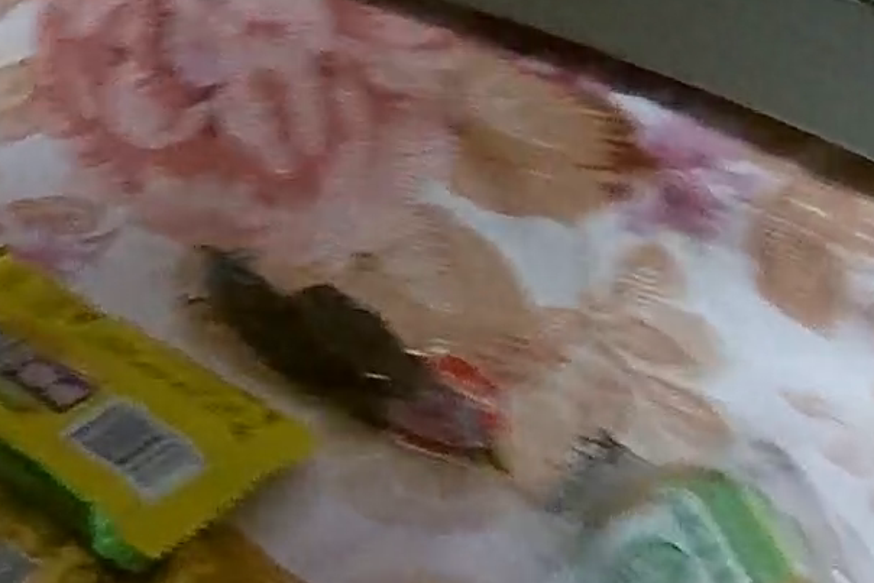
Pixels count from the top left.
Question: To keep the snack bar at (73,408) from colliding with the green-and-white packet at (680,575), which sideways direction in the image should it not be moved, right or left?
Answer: right

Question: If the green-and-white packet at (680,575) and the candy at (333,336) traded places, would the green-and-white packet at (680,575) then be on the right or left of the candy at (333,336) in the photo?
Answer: left

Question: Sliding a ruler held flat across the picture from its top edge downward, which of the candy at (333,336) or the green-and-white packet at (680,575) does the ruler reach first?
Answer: the candy

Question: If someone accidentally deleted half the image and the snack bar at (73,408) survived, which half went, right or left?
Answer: right

